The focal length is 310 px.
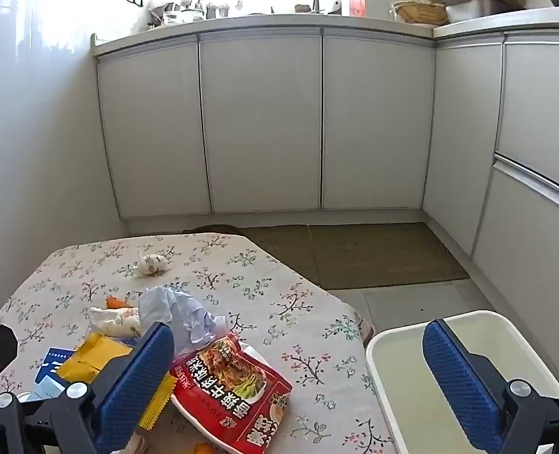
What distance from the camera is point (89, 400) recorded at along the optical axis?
6.1 centimetres

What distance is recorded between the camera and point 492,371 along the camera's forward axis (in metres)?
0.067

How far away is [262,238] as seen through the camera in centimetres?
110.5

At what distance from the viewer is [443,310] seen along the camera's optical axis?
2.335 ft

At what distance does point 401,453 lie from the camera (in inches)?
7.75

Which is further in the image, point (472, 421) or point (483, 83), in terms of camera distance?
point (483, 83)

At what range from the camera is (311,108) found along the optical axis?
948mm

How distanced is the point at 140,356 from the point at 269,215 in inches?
41.78

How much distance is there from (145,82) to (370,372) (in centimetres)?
104.7

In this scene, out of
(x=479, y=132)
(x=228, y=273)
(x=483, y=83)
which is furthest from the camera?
(x=479, y=132)

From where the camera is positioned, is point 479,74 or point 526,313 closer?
point 526,313

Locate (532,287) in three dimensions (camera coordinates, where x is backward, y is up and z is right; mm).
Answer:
(-488, -125, 548)

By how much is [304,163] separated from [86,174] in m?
0.757

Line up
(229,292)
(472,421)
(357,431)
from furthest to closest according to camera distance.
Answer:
(229,292) > (357,431) > (472,421)

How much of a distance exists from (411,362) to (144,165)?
1.033 meters

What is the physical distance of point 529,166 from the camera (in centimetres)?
49.1

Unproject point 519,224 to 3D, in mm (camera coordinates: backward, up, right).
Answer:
(-539, 13, 543)

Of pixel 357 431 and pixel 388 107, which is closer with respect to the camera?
pixel 357 431

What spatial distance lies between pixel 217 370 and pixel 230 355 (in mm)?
19

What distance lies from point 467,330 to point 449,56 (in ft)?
2.814

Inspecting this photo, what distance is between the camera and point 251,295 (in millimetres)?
426

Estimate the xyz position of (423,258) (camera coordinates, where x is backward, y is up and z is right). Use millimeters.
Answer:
(-940, -102, 478)

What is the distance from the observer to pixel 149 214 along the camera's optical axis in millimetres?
1120
